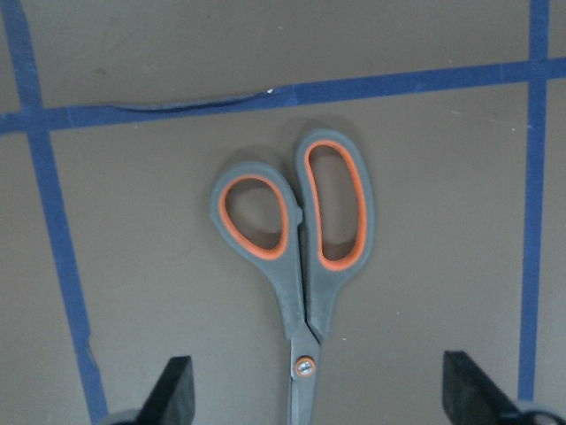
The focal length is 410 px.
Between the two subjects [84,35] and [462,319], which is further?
[462,319]

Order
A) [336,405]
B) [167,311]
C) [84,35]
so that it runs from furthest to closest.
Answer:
[336,405] → [167,311] → [84,35]

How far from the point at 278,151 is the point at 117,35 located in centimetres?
8.8

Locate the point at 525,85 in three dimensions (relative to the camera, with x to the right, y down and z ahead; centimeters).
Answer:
(11.9, -6.4, 20.2)

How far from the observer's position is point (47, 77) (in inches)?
7.14

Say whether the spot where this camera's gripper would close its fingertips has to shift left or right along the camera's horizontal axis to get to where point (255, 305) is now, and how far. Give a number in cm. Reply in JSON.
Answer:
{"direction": "left", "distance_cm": 2.7}

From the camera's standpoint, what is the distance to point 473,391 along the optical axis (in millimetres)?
121

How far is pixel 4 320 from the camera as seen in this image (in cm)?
20.2

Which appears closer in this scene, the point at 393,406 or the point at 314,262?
the point at 314,262

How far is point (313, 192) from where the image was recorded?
199 mm

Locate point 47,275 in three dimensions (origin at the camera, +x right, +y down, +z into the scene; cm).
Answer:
(-11.5, 3.0, 19.9)

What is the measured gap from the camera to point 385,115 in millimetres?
199

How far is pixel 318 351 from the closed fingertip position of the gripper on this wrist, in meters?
0.06

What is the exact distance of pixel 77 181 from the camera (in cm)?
19.2

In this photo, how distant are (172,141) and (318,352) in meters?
0.13

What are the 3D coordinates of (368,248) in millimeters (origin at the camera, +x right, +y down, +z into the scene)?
(42, 17, 206)

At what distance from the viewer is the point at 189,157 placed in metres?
0.19

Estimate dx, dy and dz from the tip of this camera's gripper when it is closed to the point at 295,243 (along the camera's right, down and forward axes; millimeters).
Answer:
(-7, -44, 37)

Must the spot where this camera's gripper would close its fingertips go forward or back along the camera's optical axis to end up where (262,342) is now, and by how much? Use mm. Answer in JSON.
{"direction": "forward", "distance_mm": 57}

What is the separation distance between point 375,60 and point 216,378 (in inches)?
7.10

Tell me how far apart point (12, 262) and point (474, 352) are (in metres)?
0.25

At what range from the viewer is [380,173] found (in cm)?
20.5

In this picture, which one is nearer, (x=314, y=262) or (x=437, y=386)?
(x=314, y=262)

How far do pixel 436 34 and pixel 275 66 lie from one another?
0.08 m

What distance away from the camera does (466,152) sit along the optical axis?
0.677 feet

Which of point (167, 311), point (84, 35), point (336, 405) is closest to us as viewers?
point (84, 35)

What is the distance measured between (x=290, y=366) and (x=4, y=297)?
14.6 centimetres
